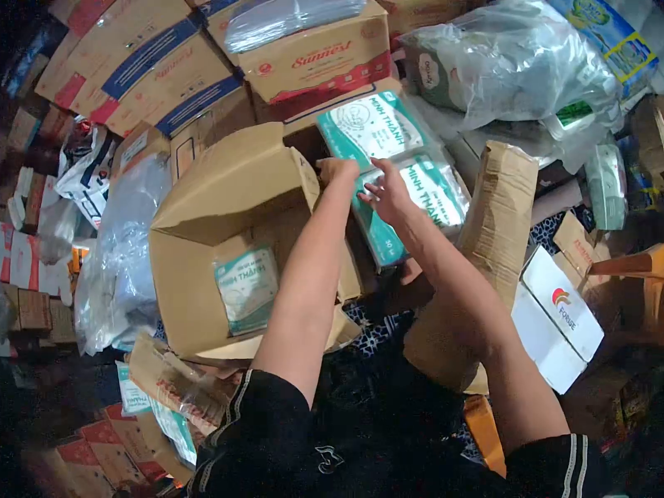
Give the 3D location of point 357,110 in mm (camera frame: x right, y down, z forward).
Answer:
(56, -335, 550)

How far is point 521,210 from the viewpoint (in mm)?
306

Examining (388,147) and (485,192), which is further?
(388,147)

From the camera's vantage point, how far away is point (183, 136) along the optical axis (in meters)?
0.761

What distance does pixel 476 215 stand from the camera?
1.178 ft

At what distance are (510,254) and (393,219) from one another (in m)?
0.194

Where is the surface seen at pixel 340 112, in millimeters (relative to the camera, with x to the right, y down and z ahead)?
(15, -334, 560)

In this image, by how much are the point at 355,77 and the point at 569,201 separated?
2.999 feet

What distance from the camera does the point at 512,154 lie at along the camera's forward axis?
0.321 m

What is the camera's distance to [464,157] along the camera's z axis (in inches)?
22.43

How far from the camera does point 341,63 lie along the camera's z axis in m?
0.482

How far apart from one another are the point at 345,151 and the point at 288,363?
46.1 centimetres

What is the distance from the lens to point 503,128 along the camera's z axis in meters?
0.544

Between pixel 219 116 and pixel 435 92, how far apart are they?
2.287ft

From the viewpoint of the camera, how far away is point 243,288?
26.52 inches

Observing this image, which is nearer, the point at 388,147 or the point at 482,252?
the point at 482,252

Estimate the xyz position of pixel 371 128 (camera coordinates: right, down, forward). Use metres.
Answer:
(0.085, -0.276, 0.534)

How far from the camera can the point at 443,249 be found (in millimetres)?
336

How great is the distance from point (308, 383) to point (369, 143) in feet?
1.608

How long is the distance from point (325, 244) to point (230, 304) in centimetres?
47.9
